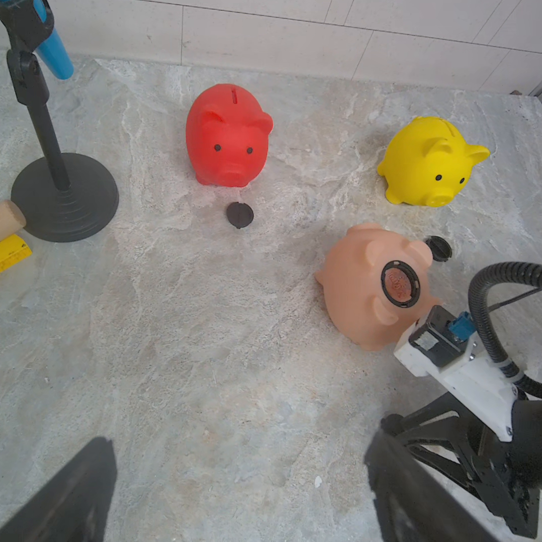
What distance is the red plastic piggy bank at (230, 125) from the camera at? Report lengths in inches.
14.6in
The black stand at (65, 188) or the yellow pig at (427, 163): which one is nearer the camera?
the black stand
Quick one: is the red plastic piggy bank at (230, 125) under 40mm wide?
no
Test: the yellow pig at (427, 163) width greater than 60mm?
yes
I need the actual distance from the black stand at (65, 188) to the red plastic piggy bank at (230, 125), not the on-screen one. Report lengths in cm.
19.2cm
